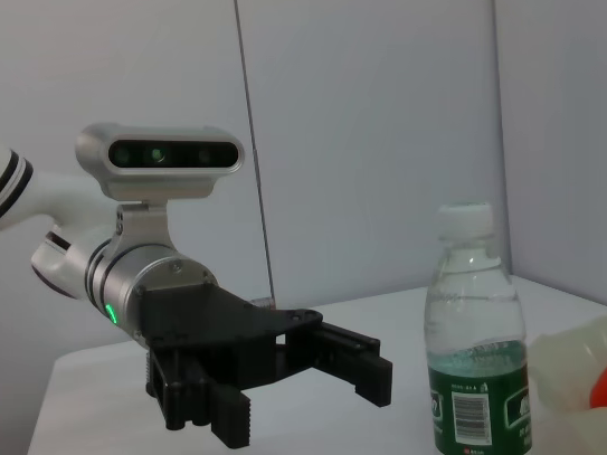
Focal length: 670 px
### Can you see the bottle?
yes

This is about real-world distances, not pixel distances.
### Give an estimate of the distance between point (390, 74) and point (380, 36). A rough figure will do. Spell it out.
two inches

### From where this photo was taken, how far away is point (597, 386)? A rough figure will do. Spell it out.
eighteen inches

